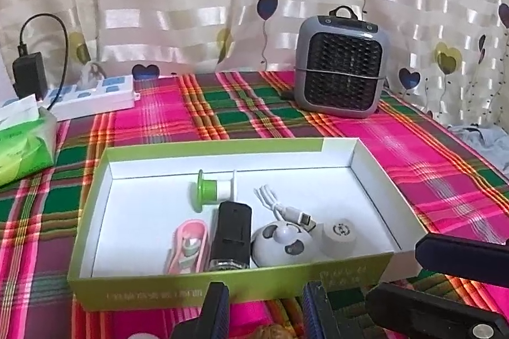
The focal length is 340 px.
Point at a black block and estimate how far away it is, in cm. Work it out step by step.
Pixel: (232, 236)
Edges: (213, 236), (251, 236)
Apparent span = 251 − 213 = 38 px
True span ≈ 2.5 cm
Distance from the camera = focal length × true span ÷ apparent span = 340 × 2.5 ÷ 38 = 22.4 cm
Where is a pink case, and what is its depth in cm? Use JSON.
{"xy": [187, 252], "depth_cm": 22.0}
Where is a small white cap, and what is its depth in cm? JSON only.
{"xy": [340, 236], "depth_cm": 24.0}
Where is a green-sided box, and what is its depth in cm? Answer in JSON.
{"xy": [265, 283], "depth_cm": 20.1}
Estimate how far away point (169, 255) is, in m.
0.237
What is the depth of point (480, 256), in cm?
12.7
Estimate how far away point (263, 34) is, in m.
0.518
